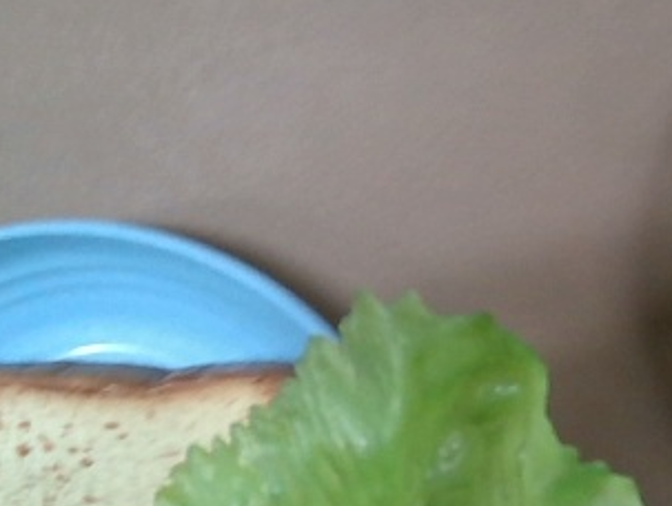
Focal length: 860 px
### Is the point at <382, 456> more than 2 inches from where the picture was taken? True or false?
true

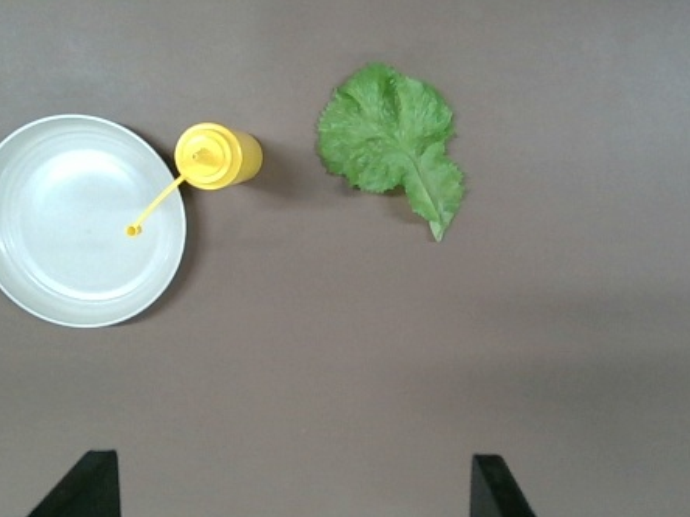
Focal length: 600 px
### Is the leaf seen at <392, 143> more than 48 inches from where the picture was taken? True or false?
false

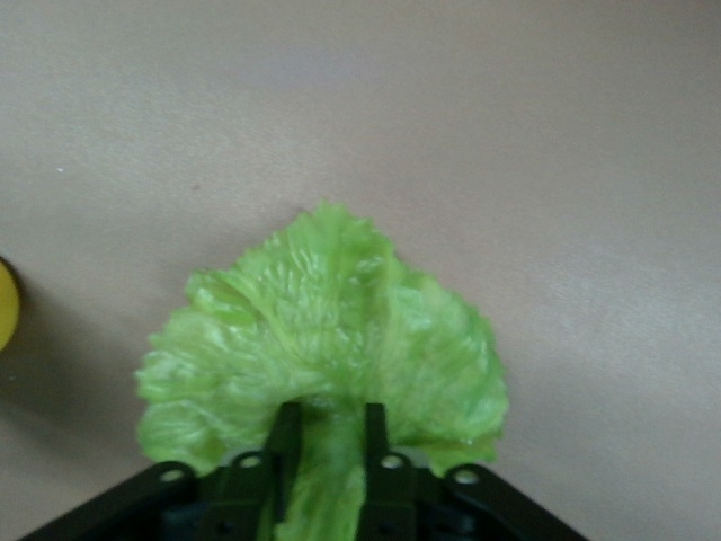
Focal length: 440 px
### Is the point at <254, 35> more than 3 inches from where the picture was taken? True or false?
true

